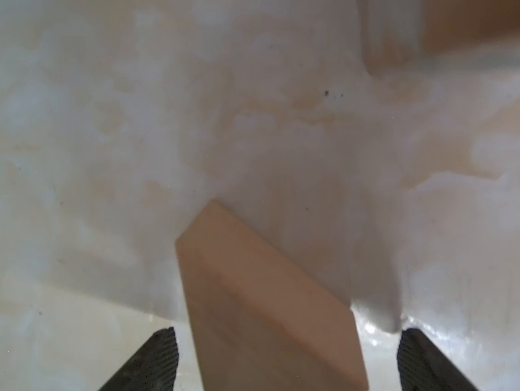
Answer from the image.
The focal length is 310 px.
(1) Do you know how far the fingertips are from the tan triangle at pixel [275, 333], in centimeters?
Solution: about 3 centimeters
